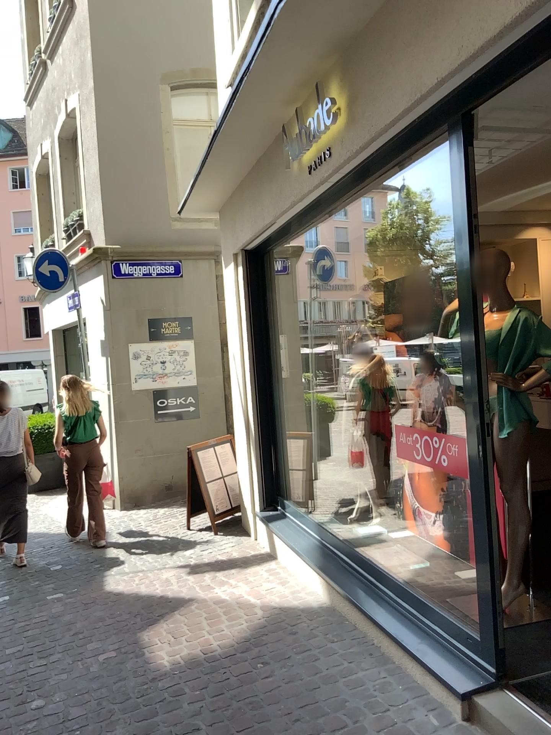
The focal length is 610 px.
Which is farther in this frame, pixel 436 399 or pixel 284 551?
pixel 284 551

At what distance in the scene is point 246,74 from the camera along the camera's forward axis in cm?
299

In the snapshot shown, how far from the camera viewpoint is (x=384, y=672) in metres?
2.75

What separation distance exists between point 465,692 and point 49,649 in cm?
235

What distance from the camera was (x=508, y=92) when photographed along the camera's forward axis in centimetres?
220

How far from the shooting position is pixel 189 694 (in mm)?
2779

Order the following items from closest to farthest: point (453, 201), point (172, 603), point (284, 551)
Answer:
1. point (453, 201)
2. point (172, 603)
3. point (284, 551)

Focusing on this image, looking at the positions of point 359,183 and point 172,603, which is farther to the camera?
point 172,603

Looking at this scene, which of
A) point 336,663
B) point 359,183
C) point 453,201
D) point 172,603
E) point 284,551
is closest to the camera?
point 453,201

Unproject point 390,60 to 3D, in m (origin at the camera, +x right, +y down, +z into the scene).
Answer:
(0.45, -1.20, 2.41)

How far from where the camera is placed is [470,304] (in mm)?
2393

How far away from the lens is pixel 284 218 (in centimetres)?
389

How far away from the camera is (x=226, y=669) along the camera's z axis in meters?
2.97

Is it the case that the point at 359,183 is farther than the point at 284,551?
No

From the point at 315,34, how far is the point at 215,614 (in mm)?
3136

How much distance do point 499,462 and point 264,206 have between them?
7.90ft

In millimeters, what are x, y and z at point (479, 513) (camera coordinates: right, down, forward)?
(782, 573, 2365)

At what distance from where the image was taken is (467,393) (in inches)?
93.4

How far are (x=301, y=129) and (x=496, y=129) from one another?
1090mm

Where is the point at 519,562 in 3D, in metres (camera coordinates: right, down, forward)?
(1.19, 0.96, 2.99)

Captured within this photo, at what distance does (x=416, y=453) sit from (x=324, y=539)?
1551 mm

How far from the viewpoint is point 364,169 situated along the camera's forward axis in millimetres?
2959

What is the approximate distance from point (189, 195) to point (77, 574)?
3.11 meters
